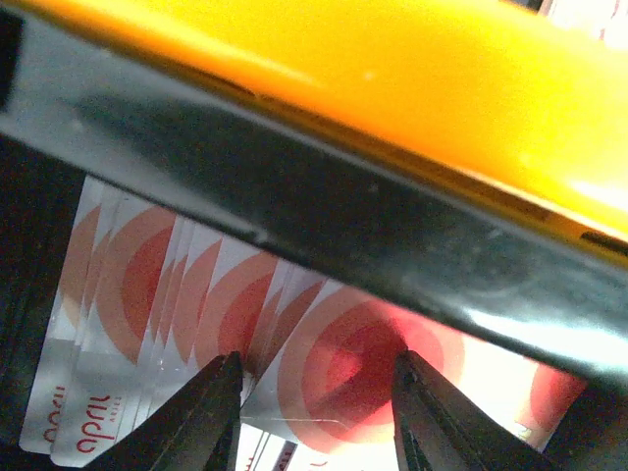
depth reading for the spot at (70, 215) = 90 mm.
sensor-to-spot at (304, 436) distance = 98 mm.
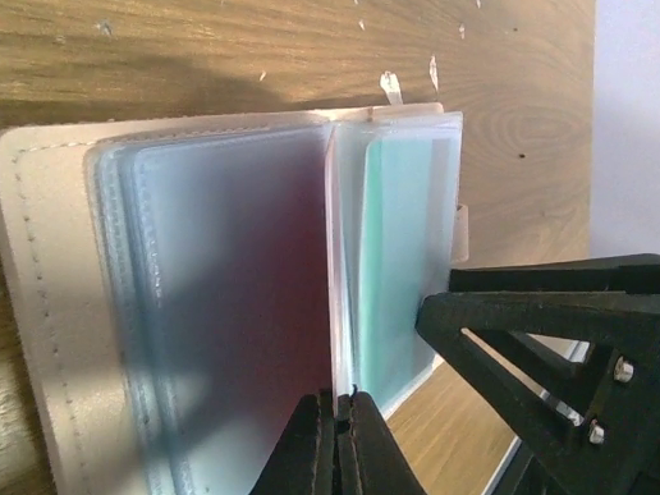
depth reading for the spot at (0, 339) = 76 mm.
sensor-to-spot at (461, 312) distance = 163 mm.
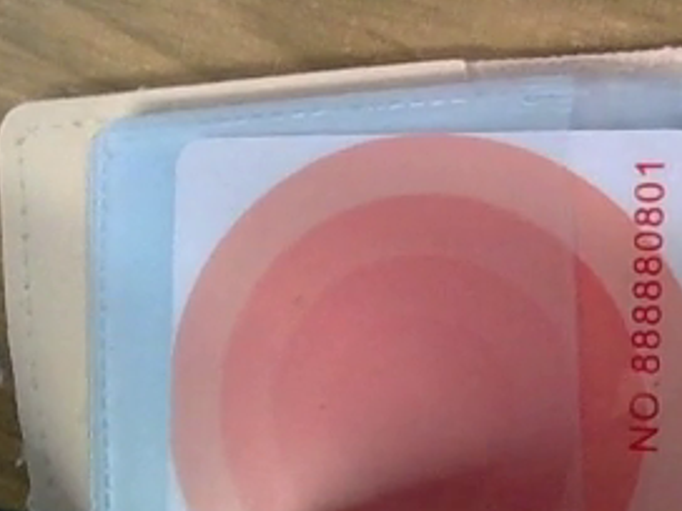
depth reading for the spot at (354, 291) = 99 mm.
sensor-to-spot at (81, 492) distance = 123 mm.
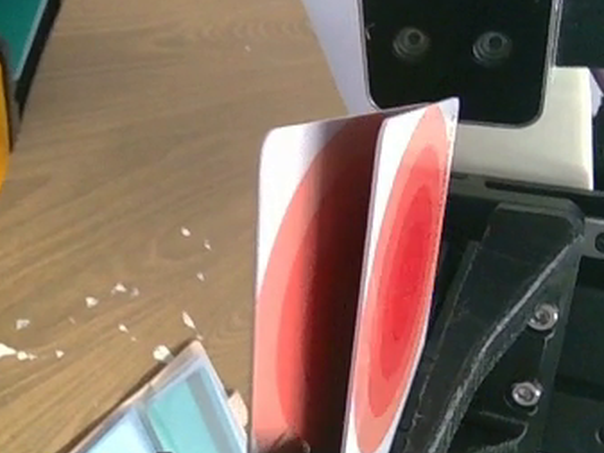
depth reading for the spot at (24, 131) = 374 mm.
sensor-to-spot at (407, 94) distance = 176 mm.
